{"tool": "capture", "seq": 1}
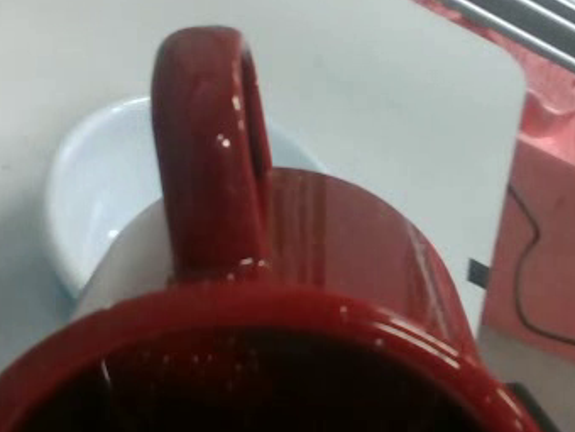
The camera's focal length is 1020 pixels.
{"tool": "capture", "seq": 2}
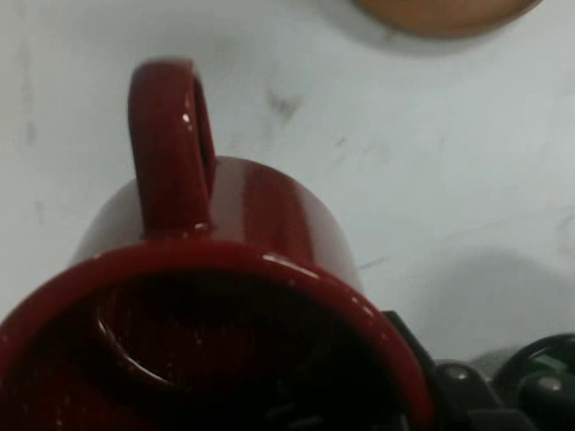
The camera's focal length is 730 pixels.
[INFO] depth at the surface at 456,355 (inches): 16.0
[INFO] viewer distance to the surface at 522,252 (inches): 16.3
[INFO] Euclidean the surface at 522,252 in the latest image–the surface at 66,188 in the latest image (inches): 10.2
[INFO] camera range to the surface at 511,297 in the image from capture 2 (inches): 16.1
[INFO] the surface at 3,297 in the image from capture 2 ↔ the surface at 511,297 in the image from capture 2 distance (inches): 11.0
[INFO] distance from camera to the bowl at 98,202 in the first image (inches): 19.2
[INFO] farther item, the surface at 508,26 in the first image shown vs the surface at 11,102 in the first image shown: surface at 508,26 in the first image shown
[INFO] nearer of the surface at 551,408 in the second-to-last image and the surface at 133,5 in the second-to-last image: surface at 133,5 in the second-to-last image
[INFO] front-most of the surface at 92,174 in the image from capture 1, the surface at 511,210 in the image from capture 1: surface at 92,174 in the image from capture 1
